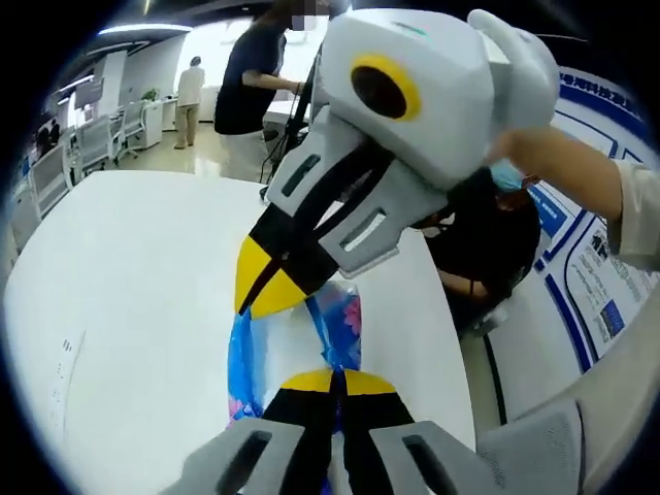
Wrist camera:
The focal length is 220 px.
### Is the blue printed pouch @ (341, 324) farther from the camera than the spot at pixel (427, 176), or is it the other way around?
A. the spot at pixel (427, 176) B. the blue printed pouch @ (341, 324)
B.

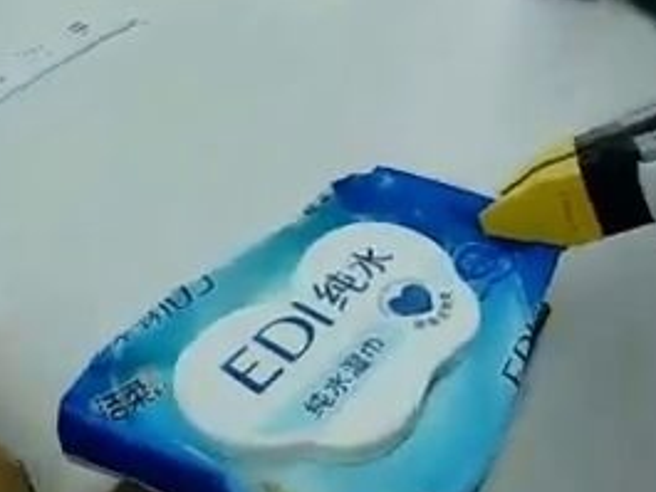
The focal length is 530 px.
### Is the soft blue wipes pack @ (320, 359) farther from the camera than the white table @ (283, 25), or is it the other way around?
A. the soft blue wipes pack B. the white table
B.

